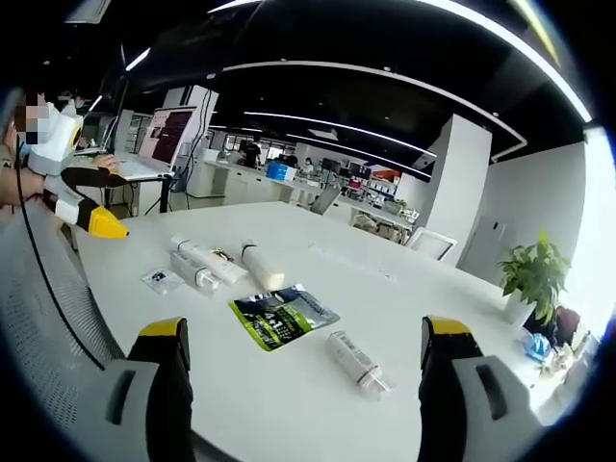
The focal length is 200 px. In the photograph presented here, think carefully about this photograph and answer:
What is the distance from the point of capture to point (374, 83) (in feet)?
7.601

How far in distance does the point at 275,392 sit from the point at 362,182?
5322mm

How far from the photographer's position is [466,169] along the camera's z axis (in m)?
1.944

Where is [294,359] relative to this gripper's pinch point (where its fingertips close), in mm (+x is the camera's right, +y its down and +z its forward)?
(-27, 114, 101)

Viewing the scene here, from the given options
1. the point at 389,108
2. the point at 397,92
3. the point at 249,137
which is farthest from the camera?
the point at 249,137

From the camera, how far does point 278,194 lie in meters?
3.040

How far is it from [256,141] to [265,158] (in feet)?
1.884

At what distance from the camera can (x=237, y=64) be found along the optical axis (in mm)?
2624

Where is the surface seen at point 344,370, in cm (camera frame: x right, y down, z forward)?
(5.2, 19.0, 22.6)

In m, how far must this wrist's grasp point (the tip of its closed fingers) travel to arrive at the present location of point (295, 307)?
0.222

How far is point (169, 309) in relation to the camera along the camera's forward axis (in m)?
0.233

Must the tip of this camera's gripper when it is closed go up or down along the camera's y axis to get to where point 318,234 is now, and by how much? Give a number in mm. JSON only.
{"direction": "up", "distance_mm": 40}

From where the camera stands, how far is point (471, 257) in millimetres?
2326

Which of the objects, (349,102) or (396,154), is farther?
(396,154)

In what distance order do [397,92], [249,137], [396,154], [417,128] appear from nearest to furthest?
[397,92]
[417,128]
[396,154]
[249,137]

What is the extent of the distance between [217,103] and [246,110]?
916 mm

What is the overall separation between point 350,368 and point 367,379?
29 mm

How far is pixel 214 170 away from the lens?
3.568 m

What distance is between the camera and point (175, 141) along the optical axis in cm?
52.6

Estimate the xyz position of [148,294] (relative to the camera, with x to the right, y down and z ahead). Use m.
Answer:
(-0.249, 0.100, 0.238)

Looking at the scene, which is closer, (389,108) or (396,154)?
(389,108)

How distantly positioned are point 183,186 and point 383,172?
475.9 centimetres

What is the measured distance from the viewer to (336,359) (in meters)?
0.240

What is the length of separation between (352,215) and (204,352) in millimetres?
2576

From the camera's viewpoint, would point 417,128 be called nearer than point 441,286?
No

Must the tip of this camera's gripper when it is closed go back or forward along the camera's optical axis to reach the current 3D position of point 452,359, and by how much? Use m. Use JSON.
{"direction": "back", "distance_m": 0.073}

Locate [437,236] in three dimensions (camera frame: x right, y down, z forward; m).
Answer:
(0.809, 0.035, 1.061)
